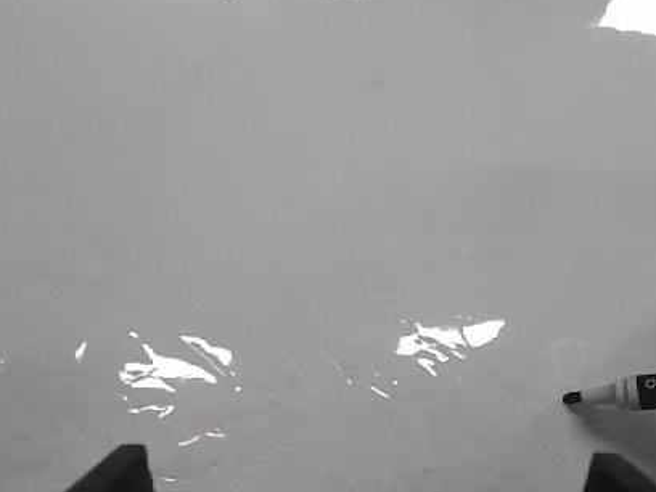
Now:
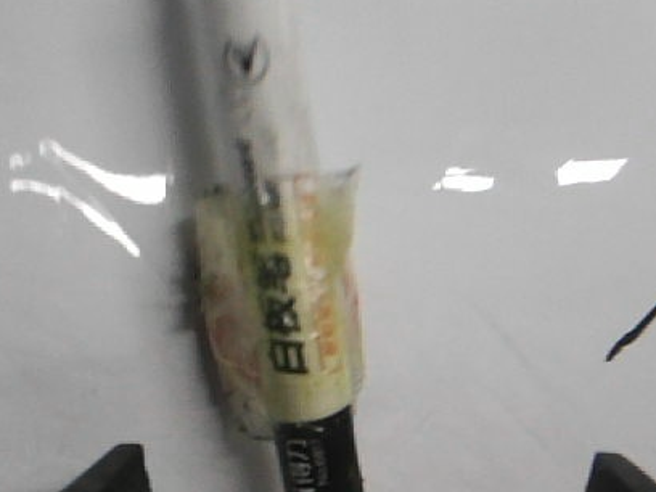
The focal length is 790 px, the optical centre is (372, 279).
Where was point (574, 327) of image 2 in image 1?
[541, 384]
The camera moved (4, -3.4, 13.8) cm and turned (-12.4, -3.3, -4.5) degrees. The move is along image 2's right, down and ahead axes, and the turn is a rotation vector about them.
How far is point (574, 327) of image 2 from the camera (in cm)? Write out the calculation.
Same point in image 1: (541, 384)
Lens distortion: small
Without the rotation = (541, 384) rotated by (12.4, 3.3, 4.5) degrees = (586, 227)
Disparity in y = 227 - 327 = -100 px
Pixels from centre = 227 - 279 = -52 px
Depth = (focal length × move down - pixels from centre × move ahead) / disparity = (790 × (-3.4) - (-52) × 13.8) / (-100) = (-2686 - (-717.6)) / (-100) = -1968.4 / (-100) = 19.7 cm
